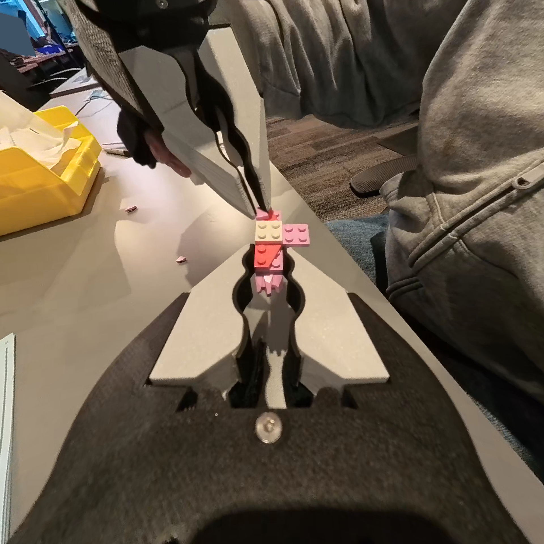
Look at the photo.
Query: Quick one: the spot at (122, 206) nearer the lens than the model at (269, 247)?
1) No
2) Yes
Result: 1
Query: Is the spot at (172, 312) farther from the camera than the spot at (306, 25), or is it the other way around?
1) the spot at (306, 25)
2) the spot at (172, 312)
Result: 1
Query: Roughly how far is the model at (269, 247) from the spot at (306, 25) in the actual scene?
1) 47.7 cm
2) 89.6 cm
3) 25.4 cm
4) 168.3 cm
Result: 3
Query: Estimate the true distance between the spot at (172, 312) and the spot at (173, 268).
1) 18.0 cm
2) 36.8 cm
Result: 1
Query: Which of these is closer to the viewer: the spot at (82, 192) or the spot at (442, 323)?
1) the spot at (82, 192)
2) the spot at (442, 323)
Result: 2
Query: How far away from the viewer does the spot at (173, 268) sit?
1) 11.6 cm
2) 54.1 cm
3) 117.0 cm
4) 25.0 cm
Result: 4
